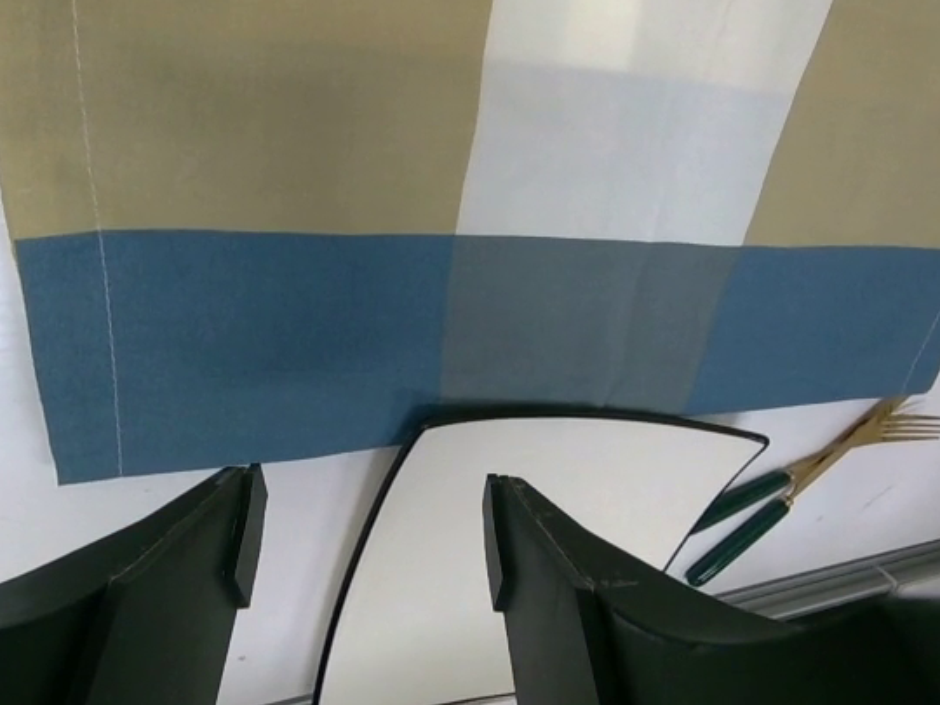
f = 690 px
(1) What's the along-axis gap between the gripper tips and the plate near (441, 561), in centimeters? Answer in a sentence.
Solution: Only counting the approach direction, the plate near (441, 561) is forward of the fingertip plane by 8.1 cm.
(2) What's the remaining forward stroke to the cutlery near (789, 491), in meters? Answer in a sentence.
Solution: The approach depth from the fingertips to the cutlery near (789, 491) is about 0.160 m.
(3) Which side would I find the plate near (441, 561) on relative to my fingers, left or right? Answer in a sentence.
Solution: To center on the plate near (441, 561), the arm must translate right.
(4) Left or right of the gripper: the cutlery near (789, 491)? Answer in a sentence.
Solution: Relative to my fingers, the cutlery near (789, 491) is on my right.
